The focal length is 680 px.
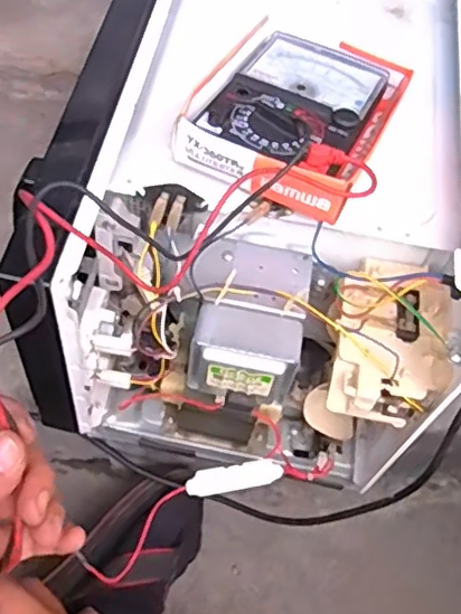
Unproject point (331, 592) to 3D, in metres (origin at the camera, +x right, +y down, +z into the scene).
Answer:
(0.112, 0.317, 0.778)

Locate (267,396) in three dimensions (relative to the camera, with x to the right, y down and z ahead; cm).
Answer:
(2.6, 6.2, 47.7)

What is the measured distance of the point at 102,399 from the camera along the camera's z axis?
0.62 meters

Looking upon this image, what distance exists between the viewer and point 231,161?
447 mm

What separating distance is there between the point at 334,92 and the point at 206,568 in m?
0.54

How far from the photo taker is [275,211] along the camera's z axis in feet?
1.56

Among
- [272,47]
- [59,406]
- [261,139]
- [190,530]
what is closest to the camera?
[261,139]

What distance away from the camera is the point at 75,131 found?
1.534ft

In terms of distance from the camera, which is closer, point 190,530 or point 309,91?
point 309,91

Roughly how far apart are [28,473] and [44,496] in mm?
13

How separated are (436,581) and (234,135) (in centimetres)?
60.9

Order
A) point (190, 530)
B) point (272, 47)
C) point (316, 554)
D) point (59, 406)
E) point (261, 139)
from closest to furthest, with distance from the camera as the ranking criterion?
point (261, 139) → point (272, 47) → point (59, 406) → point (190, 530) → point (316, 554)

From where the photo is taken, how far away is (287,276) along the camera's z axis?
47.3 centimetres

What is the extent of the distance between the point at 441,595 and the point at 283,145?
0.60m

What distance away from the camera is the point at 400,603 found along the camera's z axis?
0.79m

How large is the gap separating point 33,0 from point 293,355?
620 mm

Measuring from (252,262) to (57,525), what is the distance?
221 mm

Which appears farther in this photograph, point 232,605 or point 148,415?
point 232,605

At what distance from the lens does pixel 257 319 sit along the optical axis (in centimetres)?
45.4

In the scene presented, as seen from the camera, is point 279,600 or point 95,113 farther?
point 279,600

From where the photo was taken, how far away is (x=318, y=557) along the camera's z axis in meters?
0.79

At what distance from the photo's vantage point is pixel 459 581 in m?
0.81

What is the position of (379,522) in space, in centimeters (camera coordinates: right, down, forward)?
(17.8, 25.8, 83.3)
